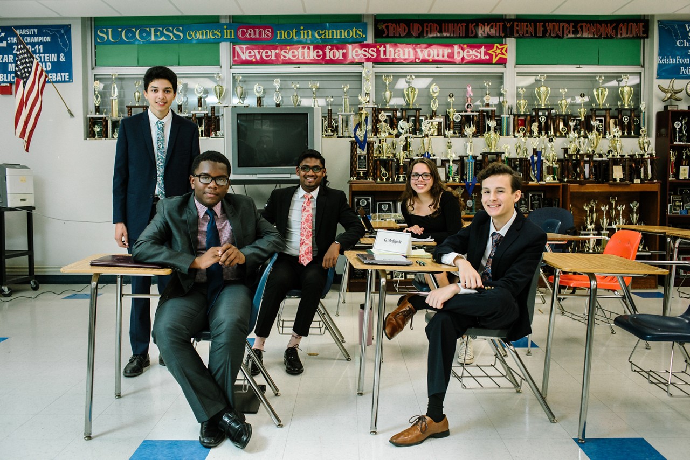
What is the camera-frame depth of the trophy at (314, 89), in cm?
598.8
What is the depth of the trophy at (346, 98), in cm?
593.9
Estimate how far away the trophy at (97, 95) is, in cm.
596.9
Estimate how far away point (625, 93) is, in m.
6.05
